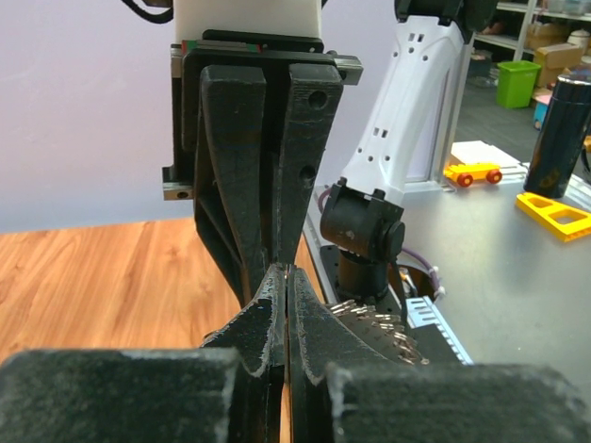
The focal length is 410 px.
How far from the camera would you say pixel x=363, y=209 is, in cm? 44.3 cm
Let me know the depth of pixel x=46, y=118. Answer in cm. 65.3 cm
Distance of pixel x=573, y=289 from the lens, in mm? 535 mm
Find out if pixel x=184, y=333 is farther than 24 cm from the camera Yep
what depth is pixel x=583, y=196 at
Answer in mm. 749 mm
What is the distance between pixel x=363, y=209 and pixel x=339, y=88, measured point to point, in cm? 29.3 cm
